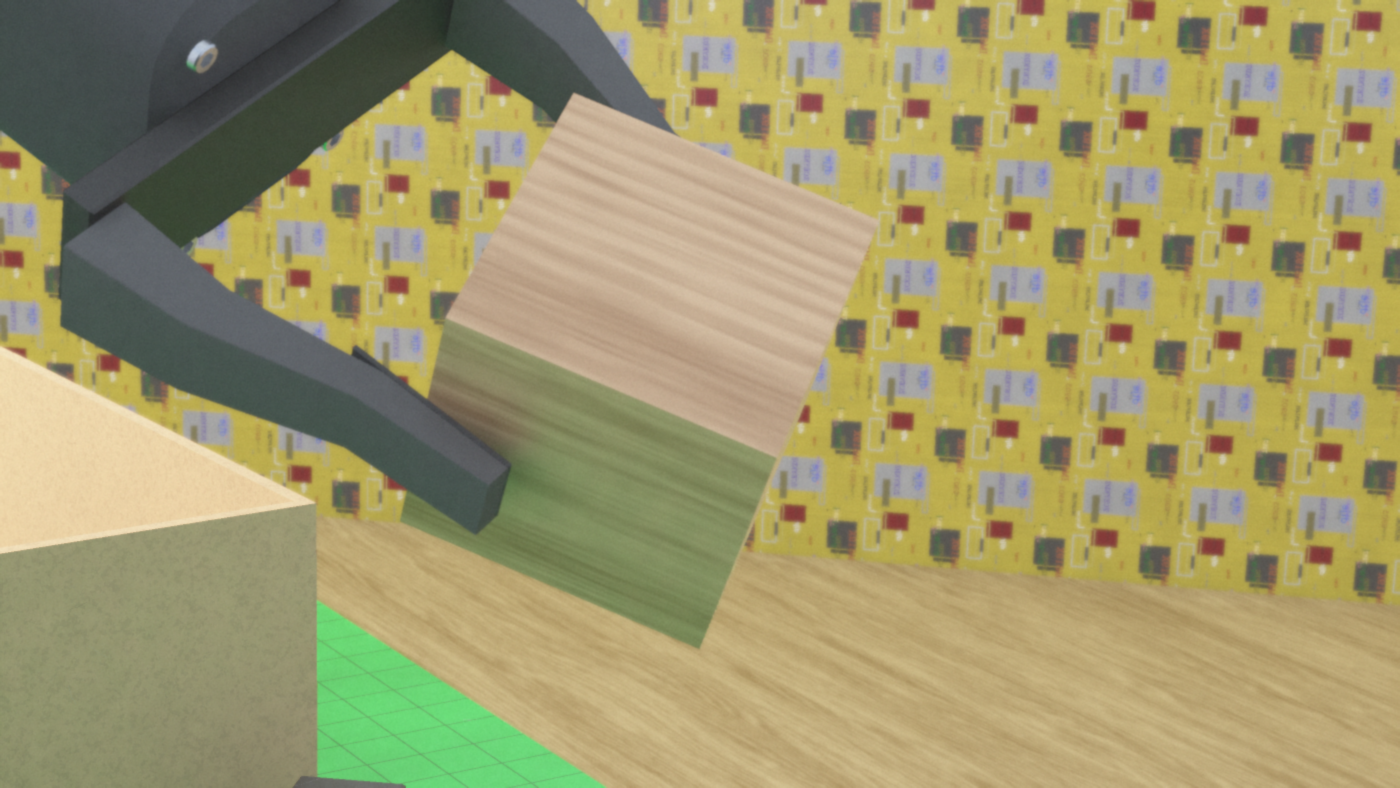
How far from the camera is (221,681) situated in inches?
34.25

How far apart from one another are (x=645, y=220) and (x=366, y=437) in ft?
0.16

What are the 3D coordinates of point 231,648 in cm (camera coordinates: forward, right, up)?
(87.0, -15.3, -8.3)

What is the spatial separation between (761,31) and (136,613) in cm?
341.5

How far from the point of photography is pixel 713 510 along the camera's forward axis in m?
0.36

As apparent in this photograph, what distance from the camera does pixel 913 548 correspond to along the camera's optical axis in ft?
14.24

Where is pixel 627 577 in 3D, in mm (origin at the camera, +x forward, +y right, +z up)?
(383, -10, -26)

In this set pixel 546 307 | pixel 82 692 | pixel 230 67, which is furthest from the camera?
pixel 82 692

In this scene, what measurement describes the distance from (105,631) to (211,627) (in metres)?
0.04

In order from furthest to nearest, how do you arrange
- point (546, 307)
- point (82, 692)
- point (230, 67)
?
point (82, 692) → point (230, 67) → point (546, 307)

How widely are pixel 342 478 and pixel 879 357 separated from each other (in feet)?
3.08

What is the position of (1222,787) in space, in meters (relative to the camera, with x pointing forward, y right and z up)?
(3.446, 0.678, -0.510)

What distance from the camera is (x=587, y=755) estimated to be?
11.440ft

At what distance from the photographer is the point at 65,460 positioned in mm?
1029

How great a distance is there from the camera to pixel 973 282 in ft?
13.85

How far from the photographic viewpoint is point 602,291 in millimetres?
364

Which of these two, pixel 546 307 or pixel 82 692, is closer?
pixel 546 307

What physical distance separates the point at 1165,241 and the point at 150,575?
344.0 centimetres

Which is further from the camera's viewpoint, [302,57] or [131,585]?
[131,585]

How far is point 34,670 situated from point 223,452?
3.74m

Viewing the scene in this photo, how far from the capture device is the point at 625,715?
3.63m

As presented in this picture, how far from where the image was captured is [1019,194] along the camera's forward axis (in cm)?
417.6
